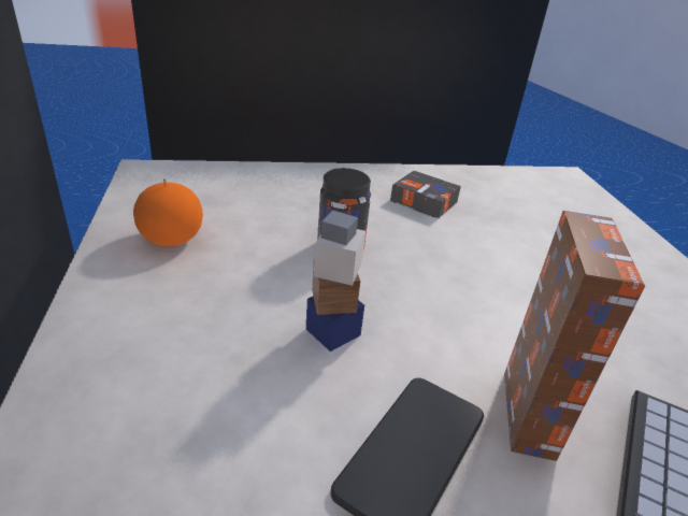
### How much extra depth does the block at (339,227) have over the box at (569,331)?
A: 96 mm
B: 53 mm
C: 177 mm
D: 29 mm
A

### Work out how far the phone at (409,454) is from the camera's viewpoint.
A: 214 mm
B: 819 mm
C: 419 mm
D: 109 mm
C

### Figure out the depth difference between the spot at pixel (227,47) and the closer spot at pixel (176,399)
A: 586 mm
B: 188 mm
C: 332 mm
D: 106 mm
A

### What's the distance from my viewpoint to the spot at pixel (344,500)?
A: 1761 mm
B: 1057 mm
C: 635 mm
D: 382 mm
D

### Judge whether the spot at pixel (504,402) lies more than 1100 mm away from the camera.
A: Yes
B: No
B

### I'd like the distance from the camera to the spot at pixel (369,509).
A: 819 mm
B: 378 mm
B

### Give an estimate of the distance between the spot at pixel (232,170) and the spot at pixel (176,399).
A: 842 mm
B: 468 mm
B

